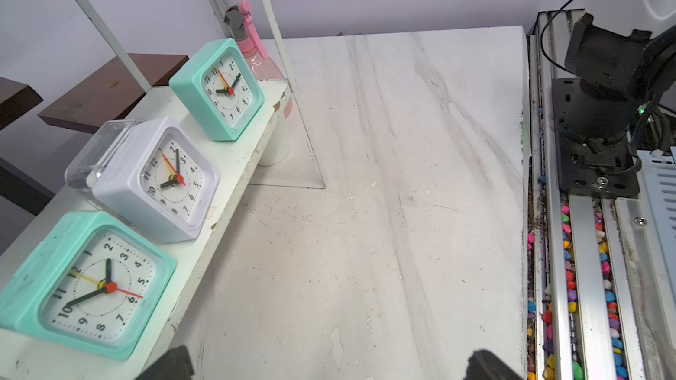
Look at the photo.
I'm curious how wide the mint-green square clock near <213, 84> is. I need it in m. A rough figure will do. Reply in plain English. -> In reality, the mint-green square clock near <213, 84> is 0.07 m wide.
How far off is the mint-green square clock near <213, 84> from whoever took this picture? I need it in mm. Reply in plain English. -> The depth of the mint-green square clock near <213, 84> is 242 mm.
